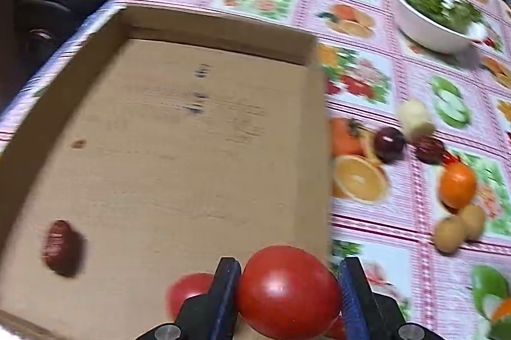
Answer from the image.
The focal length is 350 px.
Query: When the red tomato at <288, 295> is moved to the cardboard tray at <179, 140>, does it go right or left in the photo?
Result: left
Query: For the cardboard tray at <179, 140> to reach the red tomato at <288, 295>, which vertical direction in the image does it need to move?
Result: down
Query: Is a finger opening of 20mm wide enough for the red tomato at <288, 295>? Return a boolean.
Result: false
